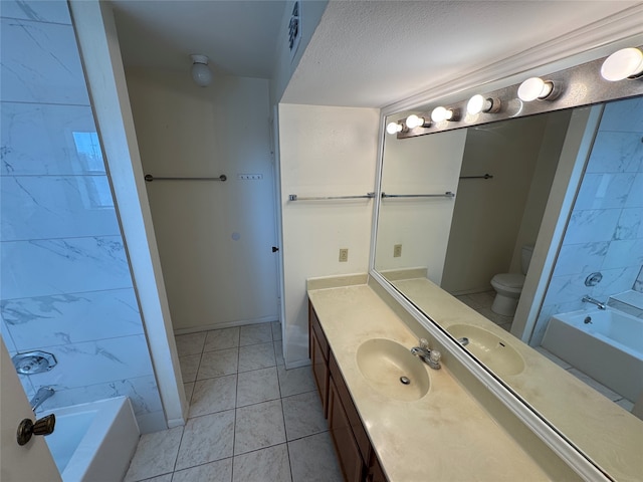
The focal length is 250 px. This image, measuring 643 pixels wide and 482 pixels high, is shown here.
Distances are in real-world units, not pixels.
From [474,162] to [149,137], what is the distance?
90.9 inches

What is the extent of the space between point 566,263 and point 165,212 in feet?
8.57

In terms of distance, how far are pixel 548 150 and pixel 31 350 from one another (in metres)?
2.48

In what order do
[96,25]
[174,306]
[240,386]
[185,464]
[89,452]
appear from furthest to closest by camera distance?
[174,306] → [240,386] → [185,464] → [89,452] → [96,25]

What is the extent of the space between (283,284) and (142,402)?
1.15 m

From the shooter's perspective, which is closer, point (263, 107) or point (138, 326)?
point (138, 326)

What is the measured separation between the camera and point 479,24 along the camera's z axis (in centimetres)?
63

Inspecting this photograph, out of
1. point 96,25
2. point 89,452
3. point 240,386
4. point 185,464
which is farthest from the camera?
point 240,386

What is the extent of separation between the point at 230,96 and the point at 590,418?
267 cm

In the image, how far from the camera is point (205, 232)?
2.34 meters

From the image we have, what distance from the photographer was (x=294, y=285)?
6.38 feet

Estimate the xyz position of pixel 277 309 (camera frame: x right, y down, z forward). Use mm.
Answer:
(-495, 780, 2803)

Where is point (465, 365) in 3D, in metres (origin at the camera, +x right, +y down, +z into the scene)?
(0.61, 0.53, 1.05)

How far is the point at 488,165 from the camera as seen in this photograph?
1.12m

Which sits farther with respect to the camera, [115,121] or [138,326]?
[138,326]

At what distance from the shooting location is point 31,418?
718 mm

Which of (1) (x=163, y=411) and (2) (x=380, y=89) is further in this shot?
(1) (x=163, y=411)

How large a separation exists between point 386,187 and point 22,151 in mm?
1872

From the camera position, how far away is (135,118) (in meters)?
1.93

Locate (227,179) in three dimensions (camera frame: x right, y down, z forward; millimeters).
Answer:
(-850, -559, 2238)

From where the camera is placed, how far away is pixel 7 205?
109cm

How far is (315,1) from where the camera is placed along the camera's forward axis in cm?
64

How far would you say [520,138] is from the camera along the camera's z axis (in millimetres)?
917
